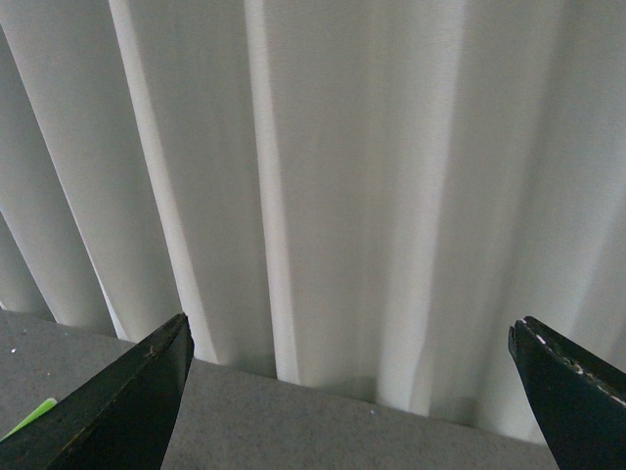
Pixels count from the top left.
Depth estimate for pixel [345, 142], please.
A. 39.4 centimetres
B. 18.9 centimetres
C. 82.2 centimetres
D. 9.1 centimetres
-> A
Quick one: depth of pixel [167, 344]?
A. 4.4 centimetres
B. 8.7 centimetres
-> B
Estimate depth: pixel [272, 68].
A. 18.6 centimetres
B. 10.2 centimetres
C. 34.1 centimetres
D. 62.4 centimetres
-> C
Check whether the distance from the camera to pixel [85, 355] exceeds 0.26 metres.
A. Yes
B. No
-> A
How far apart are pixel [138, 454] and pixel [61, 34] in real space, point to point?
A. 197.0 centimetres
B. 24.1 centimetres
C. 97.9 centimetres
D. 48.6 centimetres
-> D
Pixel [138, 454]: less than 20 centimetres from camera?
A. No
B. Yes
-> B
